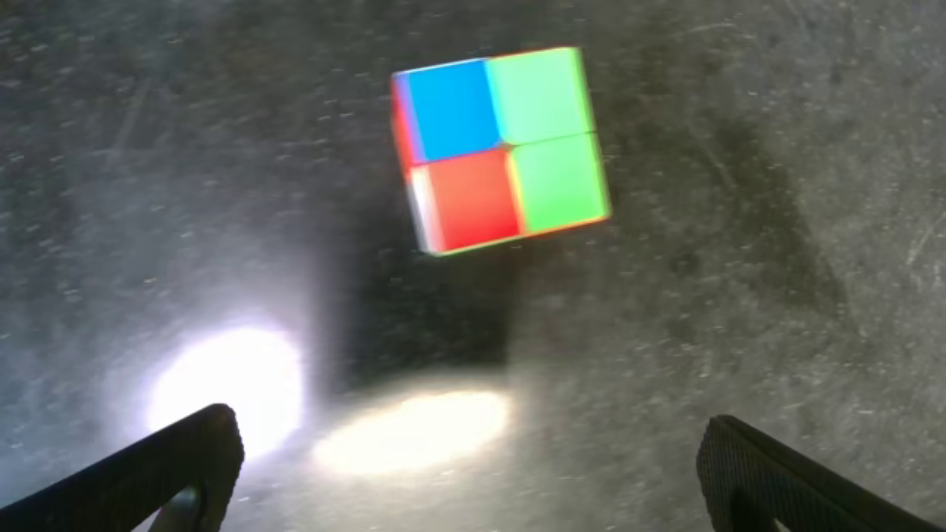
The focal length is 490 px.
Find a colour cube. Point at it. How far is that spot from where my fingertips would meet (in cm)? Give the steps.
Where the fingertips would meet: pixel (472, 419), depth ≈ 9.9 cm
Colour cube: pixel (494, 120), depth ≈ 13.0 cm
Forward = object depth - fingertip depth = 13.0 - 9.9 = 3.1 cm
Right of the fingertips ≈ 0.6 cm
Down from the fingertips ≈ -7.1 cm
Distance = √(forward² + right² + down²) = √(3.1² + 0.6² + (-7.1)²) = 7.8 cm
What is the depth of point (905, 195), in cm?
20.8
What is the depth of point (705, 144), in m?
0.19
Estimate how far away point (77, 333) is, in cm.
16.1
